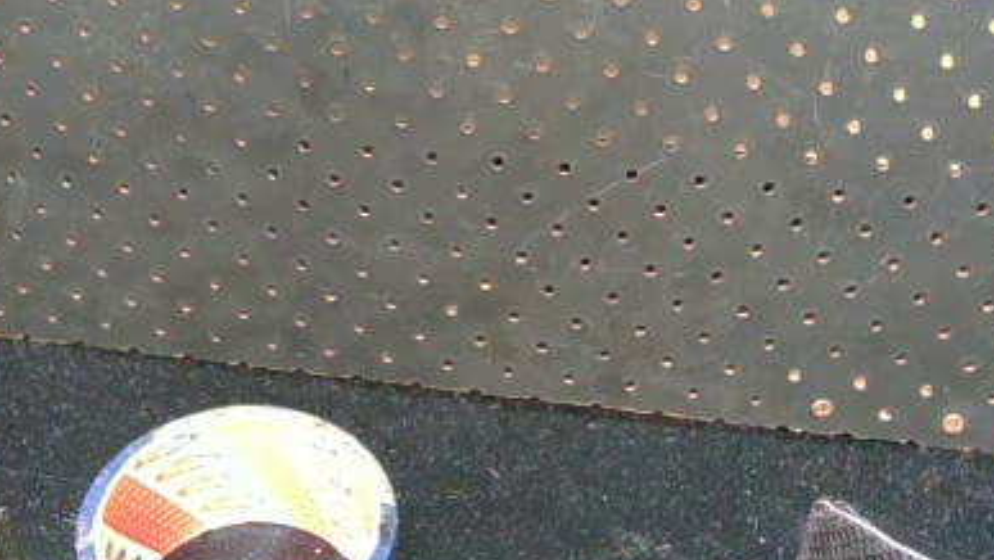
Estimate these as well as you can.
**With sorted(objs, key=lambda o: -o.x), would the pegboard seen at <692, 111> appear before or after a detection at the image's centre column?
A. before
B. after**
A

**Camera's-eye view: which sideways move, left or right, would risk hitting the tape roll?
A. right
B. left**
B

